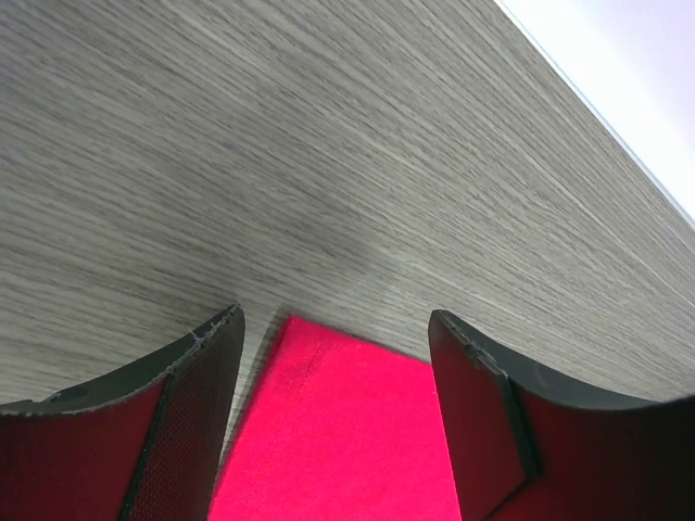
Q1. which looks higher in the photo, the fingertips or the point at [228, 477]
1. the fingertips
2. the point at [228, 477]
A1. 1. the fingertips

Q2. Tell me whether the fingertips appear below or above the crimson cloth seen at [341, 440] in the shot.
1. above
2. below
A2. 1. above

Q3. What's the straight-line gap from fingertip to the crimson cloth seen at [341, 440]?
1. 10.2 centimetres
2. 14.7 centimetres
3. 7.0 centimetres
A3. 3. 7.0 centimetres

